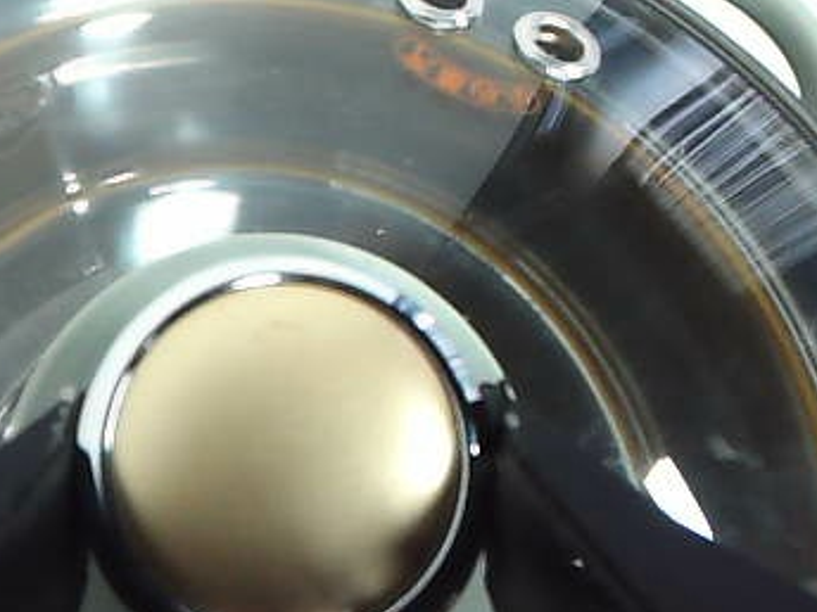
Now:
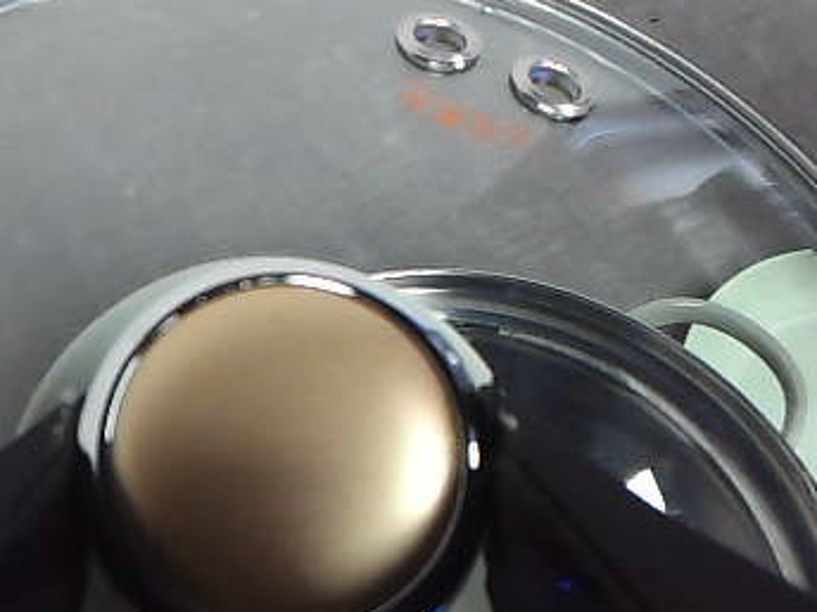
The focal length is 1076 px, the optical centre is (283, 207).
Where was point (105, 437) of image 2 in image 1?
moved
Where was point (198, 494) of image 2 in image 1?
moved
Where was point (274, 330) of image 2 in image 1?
moved
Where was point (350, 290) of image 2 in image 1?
moved
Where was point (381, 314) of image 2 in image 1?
moved
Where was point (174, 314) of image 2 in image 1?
moved
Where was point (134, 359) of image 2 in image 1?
moved
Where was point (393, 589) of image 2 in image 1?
moved
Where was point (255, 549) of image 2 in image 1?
moved
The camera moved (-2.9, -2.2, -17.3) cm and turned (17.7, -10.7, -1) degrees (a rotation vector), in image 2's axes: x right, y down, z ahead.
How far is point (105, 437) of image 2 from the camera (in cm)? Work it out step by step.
In image 1: it moved, so can't triangulate
Depth ≈ 11.0 cm
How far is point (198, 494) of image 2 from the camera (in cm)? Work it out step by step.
In image 1: it moved, so can't triangulate
Depth ≈ 10.6 cm
